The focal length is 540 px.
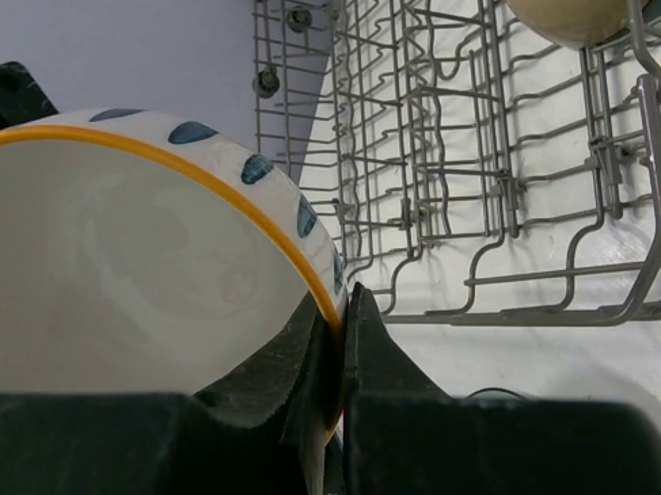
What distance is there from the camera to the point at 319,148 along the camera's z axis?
2.234 feet

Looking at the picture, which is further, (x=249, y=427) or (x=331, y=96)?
(x=331, y=96)

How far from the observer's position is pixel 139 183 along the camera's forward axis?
0.14 metres

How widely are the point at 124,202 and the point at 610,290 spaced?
0.28m

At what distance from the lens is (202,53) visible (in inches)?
26.26

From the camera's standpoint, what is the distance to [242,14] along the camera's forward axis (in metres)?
0.66

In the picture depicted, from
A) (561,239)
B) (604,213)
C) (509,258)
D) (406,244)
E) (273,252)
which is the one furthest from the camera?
(406,244)

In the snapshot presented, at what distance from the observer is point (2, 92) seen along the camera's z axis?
0.21 meters

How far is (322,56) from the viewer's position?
670 mm

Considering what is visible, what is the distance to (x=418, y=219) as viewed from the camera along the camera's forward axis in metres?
0.48

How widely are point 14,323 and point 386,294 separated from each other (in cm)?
40.8

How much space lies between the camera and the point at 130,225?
0.509 ft

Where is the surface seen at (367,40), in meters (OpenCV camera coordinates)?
(0.037, -0.211, 0.535)

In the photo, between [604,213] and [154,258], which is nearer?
[154,258]

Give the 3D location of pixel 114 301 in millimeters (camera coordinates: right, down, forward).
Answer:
(-66, 17, 168)

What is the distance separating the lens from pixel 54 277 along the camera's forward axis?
16.1 centimetres

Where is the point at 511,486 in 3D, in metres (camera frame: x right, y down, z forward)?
(0.010, 0.014, 0.031)

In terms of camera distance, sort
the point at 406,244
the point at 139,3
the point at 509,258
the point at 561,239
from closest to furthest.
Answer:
the point at 561,239 → the point at 509,258 → the point at 406,244 → the point at 139,3

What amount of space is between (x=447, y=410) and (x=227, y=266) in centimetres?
13.0

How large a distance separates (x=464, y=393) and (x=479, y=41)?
0.935ft

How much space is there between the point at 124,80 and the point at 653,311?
24.50 inches

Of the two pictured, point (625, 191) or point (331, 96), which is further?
point (331, 96)
